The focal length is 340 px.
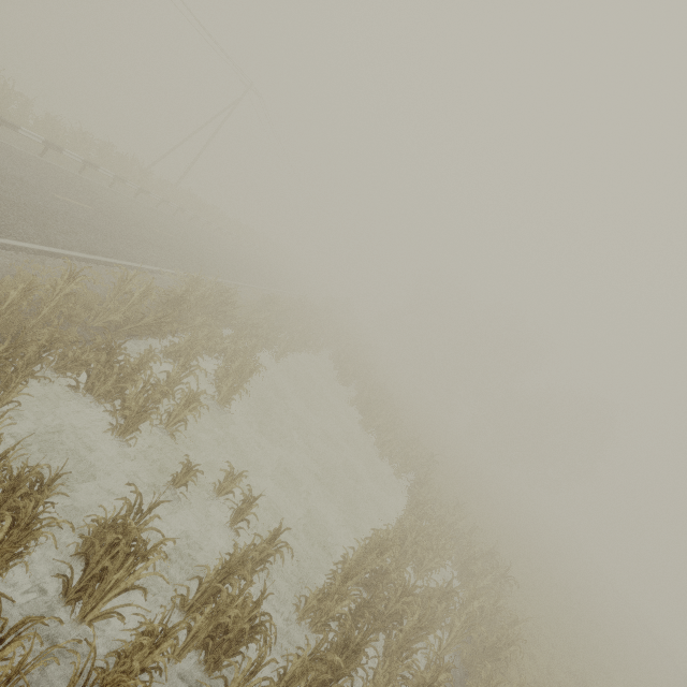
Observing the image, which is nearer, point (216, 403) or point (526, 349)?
point (216, 403)

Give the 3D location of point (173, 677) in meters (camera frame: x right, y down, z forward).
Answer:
(-2.66, 5.23, 5.37)

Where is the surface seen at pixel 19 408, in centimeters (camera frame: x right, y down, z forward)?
(-679, 136, 720)

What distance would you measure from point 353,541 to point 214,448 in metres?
5.96

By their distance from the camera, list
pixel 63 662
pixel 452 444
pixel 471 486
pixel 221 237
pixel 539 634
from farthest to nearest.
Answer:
1. pixel 452 444
2. pixel 221 237
3. pixel 471 486
4. pixel 539 634
5. pixel 63 662

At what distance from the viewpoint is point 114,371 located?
810 cm

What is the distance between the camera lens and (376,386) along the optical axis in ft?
88.1

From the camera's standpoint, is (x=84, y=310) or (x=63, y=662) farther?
(x=84, y=310)

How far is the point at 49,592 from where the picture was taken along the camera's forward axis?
5.15 m

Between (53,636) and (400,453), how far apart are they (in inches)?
704

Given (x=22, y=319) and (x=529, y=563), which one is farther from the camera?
(x=529, y=563)

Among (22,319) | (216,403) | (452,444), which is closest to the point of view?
(22,319)
